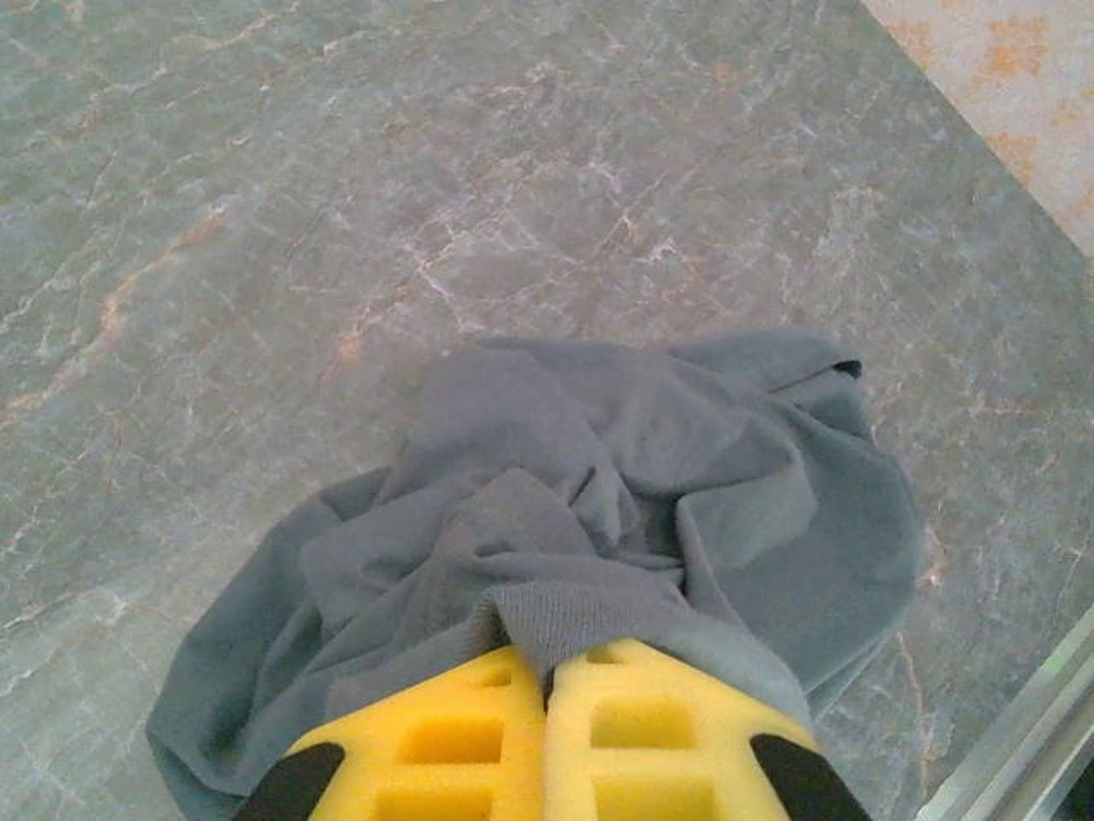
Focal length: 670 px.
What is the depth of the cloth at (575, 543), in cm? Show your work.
Actual span: about 35.5 cm
Opposite edges: (216, 601), (910, 490)
Span in pixels = sqrt((910 - 216)^2 + (601 - 490)^2) = 703 px
Distance from the camera = focal length * actual span / span in pixels = 670 * 35.5 / 703 = 33.8 cm
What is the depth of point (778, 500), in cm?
34.9
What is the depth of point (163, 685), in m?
0.275
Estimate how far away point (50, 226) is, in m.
0.333
